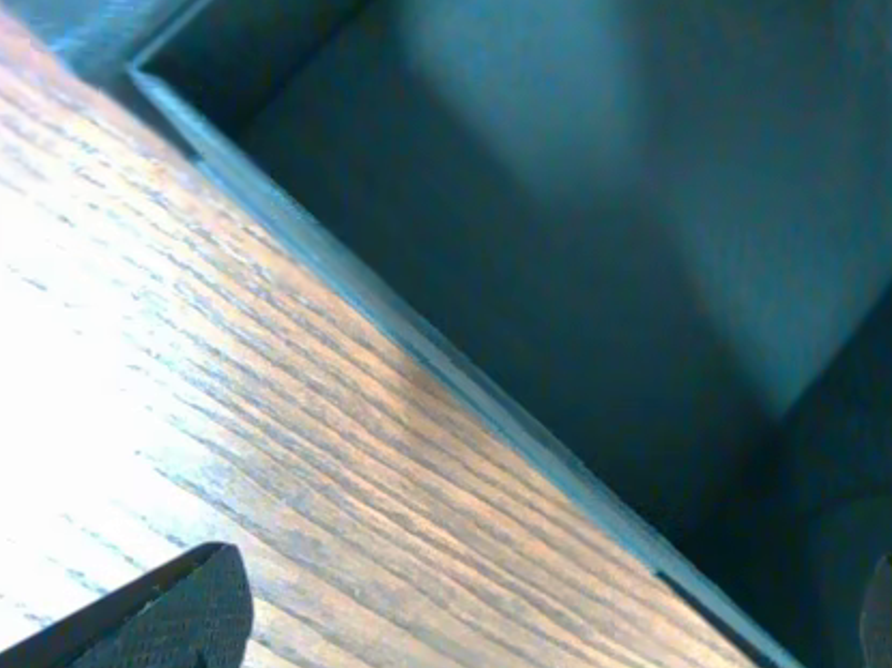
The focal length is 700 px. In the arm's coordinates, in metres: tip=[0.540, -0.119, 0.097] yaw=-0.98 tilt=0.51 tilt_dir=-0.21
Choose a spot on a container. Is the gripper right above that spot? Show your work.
Container: at (753, 202)
Spot straight below the gripper: (404, 419)
Error right in the image: about 0.109 m
Error up in the image: about 0.063 m
Image right, in the arm's axes = (cos(yaw), sin(yaw)) = (cos(-0.98), sin(-0.98)) = (0.557, -0.830)
Image up, in the arm's axes = (-sin(yaw), cos(yaw)) = (0.830, 0.557)
Move = error right * image right + error up * image up = 0.109 * (0.557, -0.830) + 0.063 * (0.830, 0.557) = (0.113, -0.055) m
New position = tip + move = (0.540, -0.119) + (0.113, -0.055) = (0.653, -0.174) m
Length of the move = sqrt(0.113^2 + (-0.055)^2) = 0.126 m
Lined up (within 0.02 m)? 0.126 >= 0.02, so no
